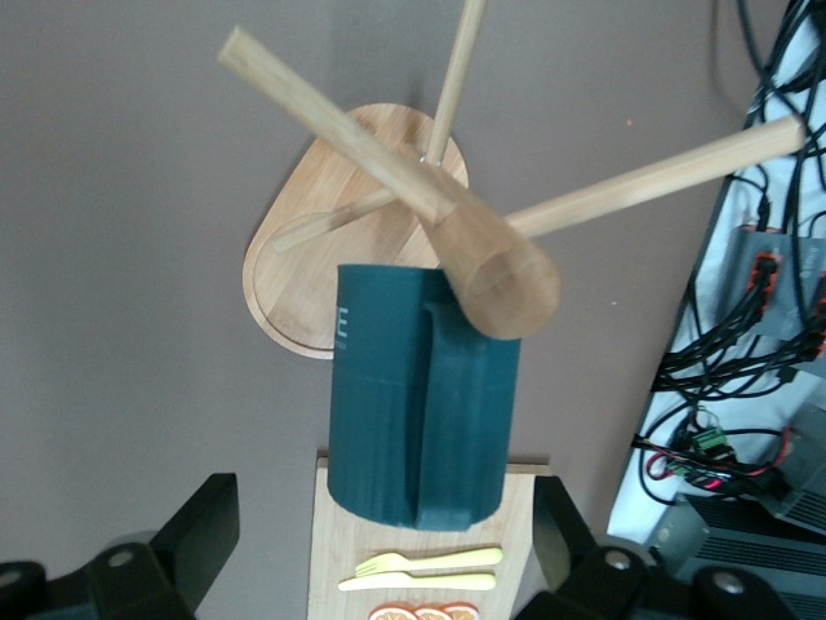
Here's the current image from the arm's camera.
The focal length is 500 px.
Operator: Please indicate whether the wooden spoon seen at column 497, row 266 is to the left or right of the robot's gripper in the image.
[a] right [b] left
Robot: a
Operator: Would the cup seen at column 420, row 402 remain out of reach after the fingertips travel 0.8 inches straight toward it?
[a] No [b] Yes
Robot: b
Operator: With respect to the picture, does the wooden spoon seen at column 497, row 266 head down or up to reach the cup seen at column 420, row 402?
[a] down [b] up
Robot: a
